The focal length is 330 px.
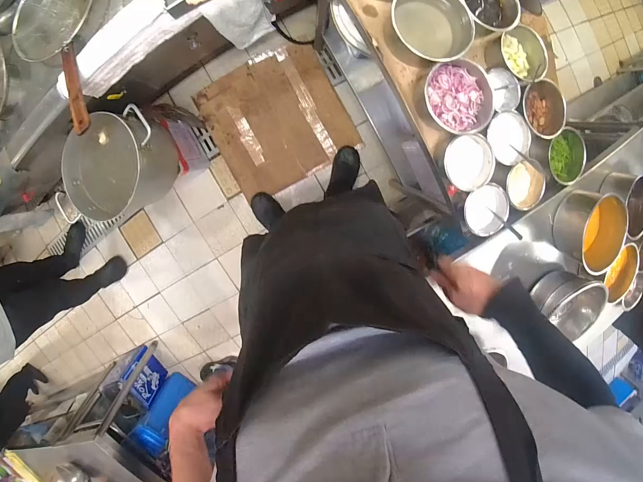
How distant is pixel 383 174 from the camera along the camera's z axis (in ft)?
4.629

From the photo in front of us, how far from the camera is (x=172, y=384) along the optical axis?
1.586 m

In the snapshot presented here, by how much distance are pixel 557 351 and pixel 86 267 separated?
1964mm

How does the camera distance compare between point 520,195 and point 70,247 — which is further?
point 70,247

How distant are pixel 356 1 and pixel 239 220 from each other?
1083mm

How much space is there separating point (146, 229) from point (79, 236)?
0.466 metres

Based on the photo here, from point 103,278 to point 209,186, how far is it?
33.28 inches

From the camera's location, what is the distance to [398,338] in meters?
0.261

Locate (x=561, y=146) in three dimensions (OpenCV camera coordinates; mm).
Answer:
(630, -238, 666)

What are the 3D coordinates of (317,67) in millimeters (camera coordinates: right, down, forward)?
(-27, -751, 1285)

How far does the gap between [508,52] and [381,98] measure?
63.3cm

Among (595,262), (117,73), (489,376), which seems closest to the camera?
(489,376)

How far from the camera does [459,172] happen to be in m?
0.621

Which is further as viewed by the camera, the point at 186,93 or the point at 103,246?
the point at 103,246

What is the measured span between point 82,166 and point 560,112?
4.399 ft

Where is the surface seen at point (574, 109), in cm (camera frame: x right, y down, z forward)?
(131.0, -65.8, 122.0)

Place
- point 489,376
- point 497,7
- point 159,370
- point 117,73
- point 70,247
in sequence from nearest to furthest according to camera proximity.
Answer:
point 489,376 → point 497,7 → point 117,73 → point 70,247 → point 159,370

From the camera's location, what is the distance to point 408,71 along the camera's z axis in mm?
630

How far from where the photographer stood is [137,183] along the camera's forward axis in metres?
0.770

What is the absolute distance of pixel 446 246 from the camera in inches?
39.12

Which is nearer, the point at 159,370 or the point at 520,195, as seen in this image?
the point at 520,195

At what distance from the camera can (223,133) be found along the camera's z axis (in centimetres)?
134.4

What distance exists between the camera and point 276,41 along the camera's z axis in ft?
3.989
